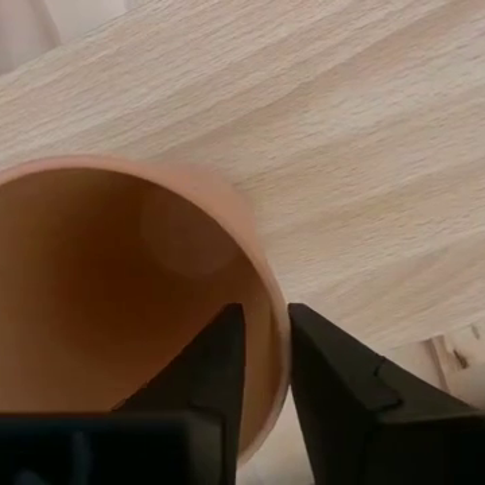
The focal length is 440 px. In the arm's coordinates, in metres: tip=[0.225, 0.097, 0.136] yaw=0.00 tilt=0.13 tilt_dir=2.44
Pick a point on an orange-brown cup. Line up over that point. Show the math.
Orange-brown cup: at (93, 253)
Where the gripper would land: (274, 224)
Error right in the image ≈ -0.069 m
Error up in the image ≈ -0.001 m
Image right, in the arm's axes = (cos(yaw), sin(yaw)) = (cos(0.00), sin(0.00)) = (1.000, 0.000)
Image up, in the arm's axes = (-sin(yaw), cos(yaw)) = (0.000, 1.000)
Move = error right × image right + error up × image up = -0.069 × (1.000, 0.000) + (-0.001) × (0.000, 1.000) = (-0.069, -0.001) m
New position = tip + move = (0.225, 0.097) + (-0.069, -0.001) = (0.156, 0.096) m
Distance to move = √((-0.069)² + (-0.001)²) = 0.069 m
Lined up before the move (within 0.02 m)? 0.069 ≥ 0.02, so no
